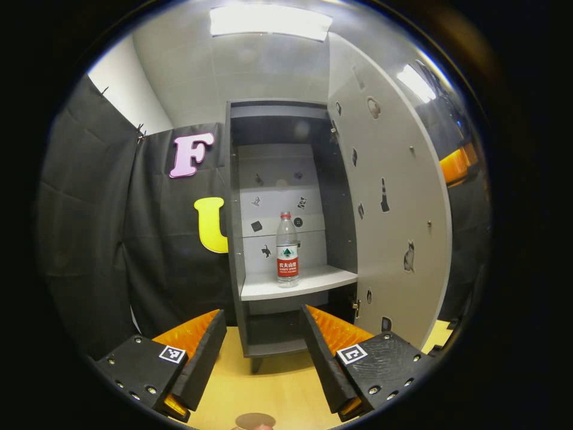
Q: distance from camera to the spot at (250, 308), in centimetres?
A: Roughly 71.8cm from the viewpoint.
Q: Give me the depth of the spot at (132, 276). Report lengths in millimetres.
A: About 747mm from the camera.
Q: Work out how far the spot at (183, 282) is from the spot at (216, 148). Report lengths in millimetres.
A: approx 864mm
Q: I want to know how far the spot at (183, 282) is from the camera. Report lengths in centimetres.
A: 80.5cm or so.
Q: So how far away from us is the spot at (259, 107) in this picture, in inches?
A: It's 20.5in away.
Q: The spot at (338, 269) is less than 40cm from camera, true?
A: nope
